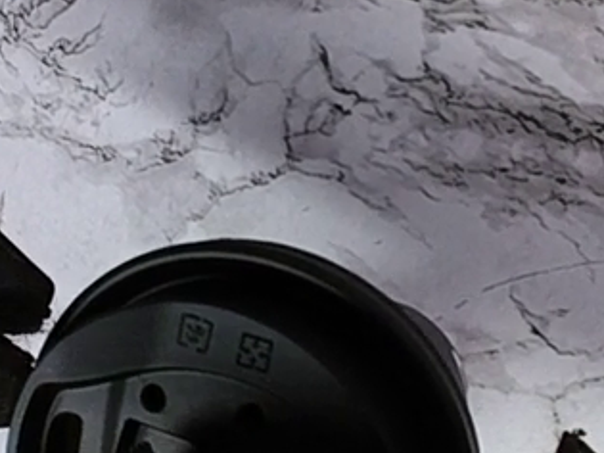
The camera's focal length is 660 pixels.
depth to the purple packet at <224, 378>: can't see any purple packet
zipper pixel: zipper not visible
